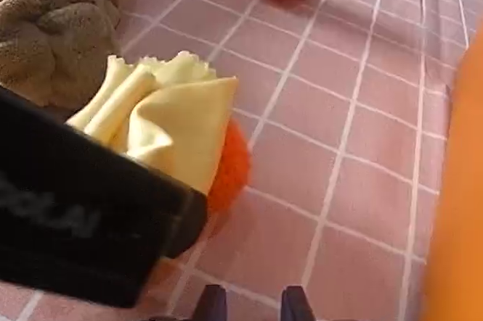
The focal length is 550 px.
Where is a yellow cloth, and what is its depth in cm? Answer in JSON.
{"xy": [157, 111], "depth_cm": 15.5}
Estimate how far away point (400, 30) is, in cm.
36.1
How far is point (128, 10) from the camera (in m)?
0.28
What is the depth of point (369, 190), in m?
0.23
